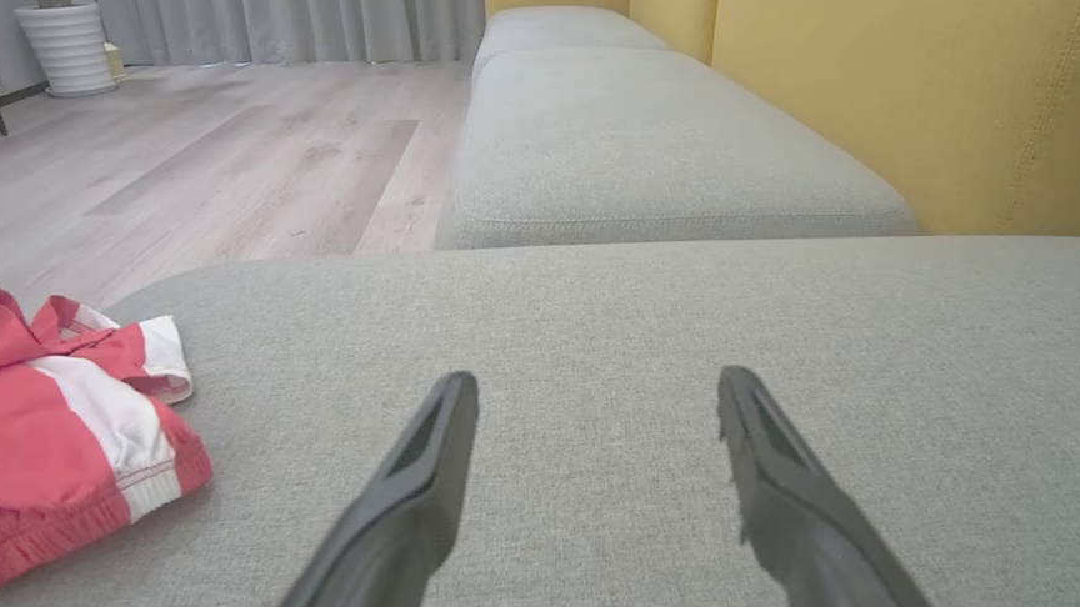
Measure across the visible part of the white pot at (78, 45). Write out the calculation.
True size ≈ 28.2 cm
Opposite edges: (37, 55), (104, 40)
Size in pixels = sqrt((104 - 37)^2 + (55 - 40)^2) = 69 px
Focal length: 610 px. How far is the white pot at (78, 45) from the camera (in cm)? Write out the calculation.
Distance from the camera = focal length * true size / size in pixels = 610 * 28.2 / 69 = 249.3 cm
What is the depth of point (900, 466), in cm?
27.4
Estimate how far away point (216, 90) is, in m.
2.77
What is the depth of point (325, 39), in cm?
341.3
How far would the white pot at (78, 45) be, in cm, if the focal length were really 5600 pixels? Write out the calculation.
Distance from the camera = focal length * true size / size in pixels = 5600 * 28.2 / 69 = 2288.7 cm
